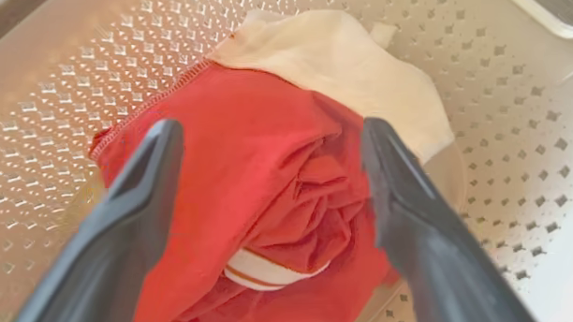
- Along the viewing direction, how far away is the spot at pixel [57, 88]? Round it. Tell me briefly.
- The spot at pixel [57, 88] sits about 0.22 m away.
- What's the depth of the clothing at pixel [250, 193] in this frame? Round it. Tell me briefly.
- That's 0.21 m.
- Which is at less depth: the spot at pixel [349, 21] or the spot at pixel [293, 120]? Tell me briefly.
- The spot at pixel [293, 120], it seems.
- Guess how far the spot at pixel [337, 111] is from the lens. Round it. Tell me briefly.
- It's about 0.23 m away.
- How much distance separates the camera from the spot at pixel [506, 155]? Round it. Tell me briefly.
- Approximately 0.25 m.
